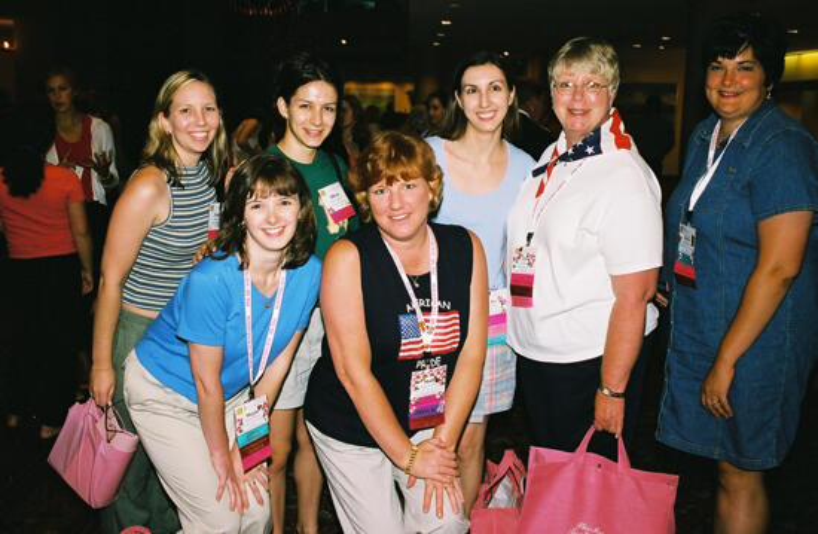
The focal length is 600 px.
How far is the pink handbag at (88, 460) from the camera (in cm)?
197.0
